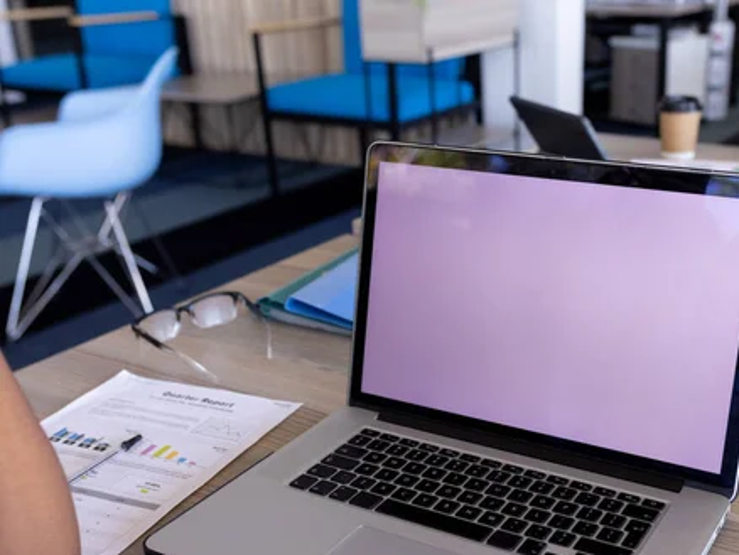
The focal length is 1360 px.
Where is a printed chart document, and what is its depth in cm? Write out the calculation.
Location: (161, 452)
Opposite edges: (73, 493), (289, 402)
Apparent size = sqrt((289 - 73)**2 + (493 - 402)**2) = 234 px
Physical size ~ 19.6 cm
Distance from the camera = focal length * physical size / apparent size = 1360 * 19.6 / 234 = 113.9 cm
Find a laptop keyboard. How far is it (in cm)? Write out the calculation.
Location: (486, 500)
Opposite edges: (318, 463), (645, 537)
Apparent size = sqrt((645 - 318)**2 + (537 - 463)**2) = 335 px
Physical size ~ 25.3 cm
Distance from the camera = focal length * physical size / apparent size = 1360 * 25.3 / 335 = 102.7 cm
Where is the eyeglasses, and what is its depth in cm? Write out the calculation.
Location: (199, 319)
Opposite edges: (134, 333), (260, 312)
Apparent size = sqrt((260 - 134)**2 + (333 - 312)**2) = 128 px
Physical size ~ 12.6 cm
Distance from the camera = focal length * physical size / apparent size = 1360 * 12.6 / 128 = 133.9 cm
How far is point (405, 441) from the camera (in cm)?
108.9
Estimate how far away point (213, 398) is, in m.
1.20
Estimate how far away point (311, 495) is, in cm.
104.0
